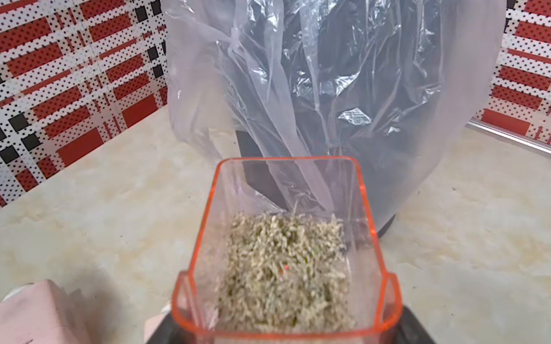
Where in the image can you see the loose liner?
(208, 60)

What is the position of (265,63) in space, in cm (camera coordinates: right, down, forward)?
(-0.5, -5.0, 16.6)

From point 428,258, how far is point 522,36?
33.9 centimetres

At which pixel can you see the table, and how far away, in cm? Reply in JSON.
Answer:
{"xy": [483, 264], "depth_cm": 39.1}

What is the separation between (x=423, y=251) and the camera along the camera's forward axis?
40.5 cm

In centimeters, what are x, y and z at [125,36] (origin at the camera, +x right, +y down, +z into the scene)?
(-24.6, -21.0, 56.2)

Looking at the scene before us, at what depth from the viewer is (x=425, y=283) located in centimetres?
38.0

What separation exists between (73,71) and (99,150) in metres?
0.117

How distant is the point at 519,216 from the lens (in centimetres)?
42.9

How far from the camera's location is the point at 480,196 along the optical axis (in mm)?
453

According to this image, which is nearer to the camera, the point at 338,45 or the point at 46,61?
the point at 338,45

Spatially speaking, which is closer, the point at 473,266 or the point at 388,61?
the point at 388,61

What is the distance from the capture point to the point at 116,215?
0.461m

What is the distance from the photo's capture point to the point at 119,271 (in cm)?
40.9

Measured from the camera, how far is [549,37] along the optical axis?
1.513ft

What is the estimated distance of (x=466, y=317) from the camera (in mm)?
355

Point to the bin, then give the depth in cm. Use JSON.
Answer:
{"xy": [376, 60], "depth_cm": 15.7}

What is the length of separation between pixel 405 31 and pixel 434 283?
30.5 cm

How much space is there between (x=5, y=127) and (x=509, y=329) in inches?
25.36
